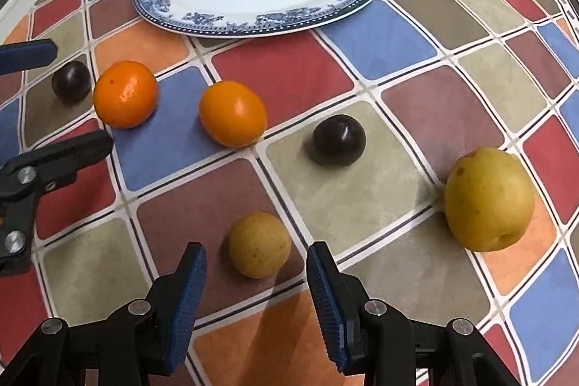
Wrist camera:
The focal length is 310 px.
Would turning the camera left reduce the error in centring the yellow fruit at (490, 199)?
no

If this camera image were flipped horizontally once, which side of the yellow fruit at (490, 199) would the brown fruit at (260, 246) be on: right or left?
right

